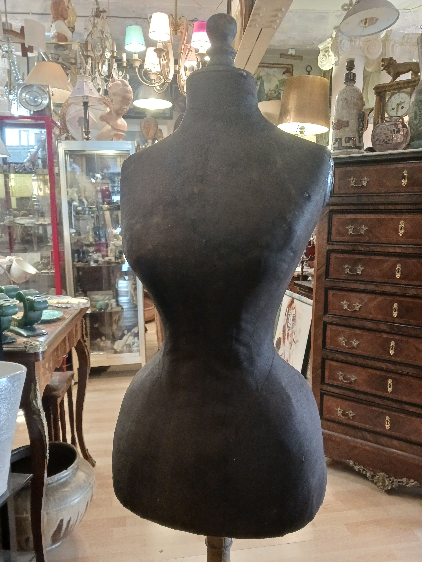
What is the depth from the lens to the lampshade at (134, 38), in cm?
242.0
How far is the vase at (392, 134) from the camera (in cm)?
180.2
